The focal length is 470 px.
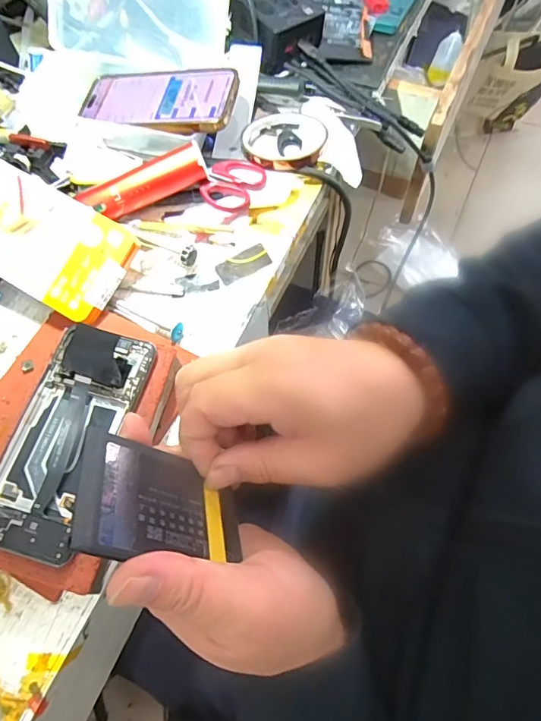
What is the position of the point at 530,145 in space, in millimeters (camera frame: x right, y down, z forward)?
(848, -701, 1580)

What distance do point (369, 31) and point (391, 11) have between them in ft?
0.152

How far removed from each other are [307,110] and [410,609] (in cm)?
49.3

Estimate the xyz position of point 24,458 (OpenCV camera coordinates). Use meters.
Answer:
(-0.172, 0.068, 0.324)

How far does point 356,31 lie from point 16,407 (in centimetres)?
56.5

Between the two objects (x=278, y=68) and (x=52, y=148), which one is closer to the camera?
(x=52, y=148)

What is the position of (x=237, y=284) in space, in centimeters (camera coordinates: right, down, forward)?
(-3.1, -6.8, 42.9)

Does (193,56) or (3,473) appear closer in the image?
(3,473)

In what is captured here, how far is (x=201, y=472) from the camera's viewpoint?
0.806 ft

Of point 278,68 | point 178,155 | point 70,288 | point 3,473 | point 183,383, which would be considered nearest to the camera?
point 183,383

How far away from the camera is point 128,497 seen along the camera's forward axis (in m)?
0.210

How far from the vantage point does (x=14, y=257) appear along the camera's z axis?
1.335 ft

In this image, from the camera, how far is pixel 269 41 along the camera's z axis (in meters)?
0.512

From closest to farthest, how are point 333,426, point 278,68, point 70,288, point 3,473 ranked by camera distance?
point 333,426 < point 3,473 < point 70,288 < point 278,68

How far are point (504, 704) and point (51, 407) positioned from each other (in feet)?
1.016

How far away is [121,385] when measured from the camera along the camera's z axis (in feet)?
1.107

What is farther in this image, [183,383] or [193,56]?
[193,56]

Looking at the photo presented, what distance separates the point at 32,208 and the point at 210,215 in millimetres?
158

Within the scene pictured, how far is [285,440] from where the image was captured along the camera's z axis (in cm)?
23.8

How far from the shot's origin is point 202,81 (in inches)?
18.75

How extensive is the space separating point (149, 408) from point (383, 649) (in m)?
0.212

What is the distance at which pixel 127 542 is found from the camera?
0.195m

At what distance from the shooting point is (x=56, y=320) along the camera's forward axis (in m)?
0.408
